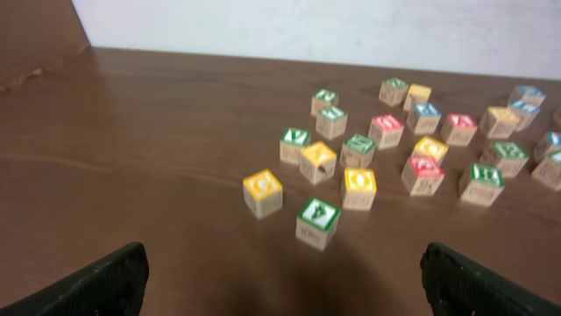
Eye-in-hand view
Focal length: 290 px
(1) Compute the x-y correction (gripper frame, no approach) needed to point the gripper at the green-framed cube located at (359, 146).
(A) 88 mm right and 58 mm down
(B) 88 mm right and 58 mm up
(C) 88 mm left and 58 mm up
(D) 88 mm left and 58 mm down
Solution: A
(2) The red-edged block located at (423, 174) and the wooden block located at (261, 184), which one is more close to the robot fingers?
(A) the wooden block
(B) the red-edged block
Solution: A
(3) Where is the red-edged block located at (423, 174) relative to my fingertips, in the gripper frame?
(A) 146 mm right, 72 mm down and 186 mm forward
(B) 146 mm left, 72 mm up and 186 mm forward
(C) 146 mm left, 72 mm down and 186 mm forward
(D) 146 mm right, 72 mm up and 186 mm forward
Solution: A
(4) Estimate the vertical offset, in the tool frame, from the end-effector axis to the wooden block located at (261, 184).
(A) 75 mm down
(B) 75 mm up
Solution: A
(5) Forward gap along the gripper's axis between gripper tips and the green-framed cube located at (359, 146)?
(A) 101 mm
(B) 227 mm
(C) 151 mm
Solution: B
